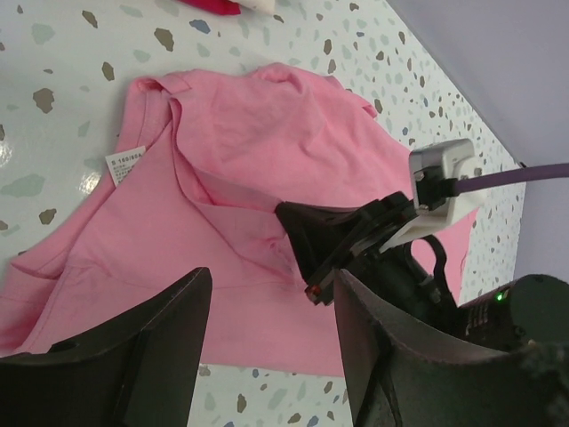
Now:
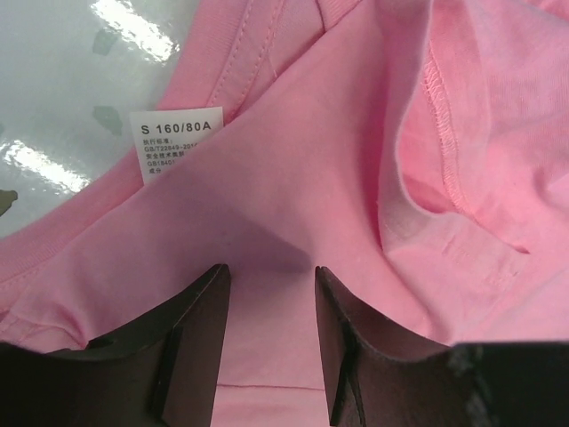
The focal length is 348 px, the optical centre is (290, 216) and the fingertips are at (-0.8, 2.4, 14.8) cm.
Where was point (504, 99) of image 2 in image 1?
[260, 115]
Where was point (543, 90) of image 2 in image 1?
[275, 107]
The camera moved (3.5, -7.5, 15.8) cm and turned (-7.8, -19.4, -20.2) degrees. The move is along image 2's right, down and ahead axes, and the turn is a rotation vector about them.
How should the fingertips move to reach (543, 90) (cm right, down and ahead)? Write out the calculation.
In image 1: (275, 107)
Lens distortion: small
Corrected for the turn = (275, 107) rotated by (7.8, 19.4, 20.2) degrees = (450, 68)
Disparity in x = 450 - 543 = -93 px
Pixels from centre = 450 - 290 = 160 px
Depth = (focal length * move right - pixels from centre * move ahead) / disparity = (348 * 3.5 - 160 * 15.8) / (-93) = (1218 - 2528) / (-93) = -1310 / (-93) = 14.1 cm
Right of the camera ~ 10.4 cm
Down from the camera ~ -5.2 cm
From the fingertips = (right, down, depth) - fingertips = (10.4, -5.2, 14.1) - (-0.8, 2.4, 14.8) = (11.2, -7.6, -0.7) cm
Would the fingertips close on that exact spot? no
